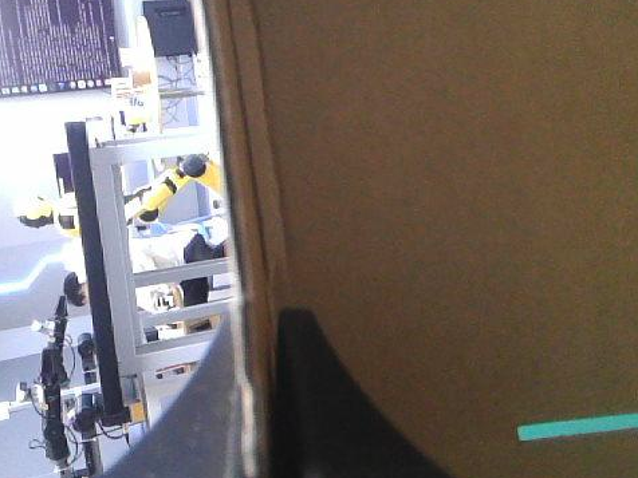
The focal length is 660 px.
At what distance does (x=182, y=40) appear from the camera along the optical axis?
3.837m

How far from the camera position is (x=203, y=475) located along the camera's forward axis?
7.0 cm

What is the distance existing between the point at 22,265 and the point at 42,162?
766 millimetres

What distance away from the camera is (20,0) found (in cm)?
422.4

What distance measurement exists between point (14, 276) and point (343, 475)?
511.1cm

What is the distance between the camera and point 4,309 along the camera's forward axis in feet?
15.508

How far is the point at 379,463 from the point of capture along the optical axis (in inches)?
2.93

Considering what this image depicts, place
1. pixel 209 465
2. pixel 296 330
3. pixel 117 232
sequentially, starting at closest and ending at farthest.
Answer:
pixel 209 465
pixel 296 330
pixel 117 232

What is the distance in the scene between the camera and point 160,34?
378.3 cm

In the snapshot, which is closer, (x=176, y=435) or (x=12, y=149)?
(x=176, y=435)

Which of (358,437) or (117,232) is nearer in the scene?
(358,437)

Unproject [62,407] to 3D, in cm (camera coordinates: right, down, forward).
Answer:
(-64.1, 42.1, 166.2)

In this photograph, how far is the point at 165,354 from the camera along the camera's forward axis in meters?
1.774

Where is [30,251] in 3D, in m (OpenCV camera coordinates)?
(-2.073, 0.089, 4.668)

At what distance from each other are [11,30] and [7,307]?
1.968m

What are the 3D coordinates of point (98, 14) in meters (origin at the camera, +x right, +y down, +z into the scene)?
(-1.510, -1.545, 4.365)

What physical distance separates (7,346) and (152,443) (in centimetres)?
528.6

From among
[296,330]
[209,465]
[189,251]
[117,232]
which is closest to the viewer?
[209,465]

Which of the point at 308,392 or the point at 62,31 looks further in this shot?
the point at 62,31

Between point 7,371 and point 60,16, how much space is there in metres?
2.528

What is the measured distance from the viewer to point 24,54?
4.315 meters

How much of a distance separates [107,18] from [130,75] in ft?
4.681

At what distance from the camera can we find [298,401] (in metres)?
0.088
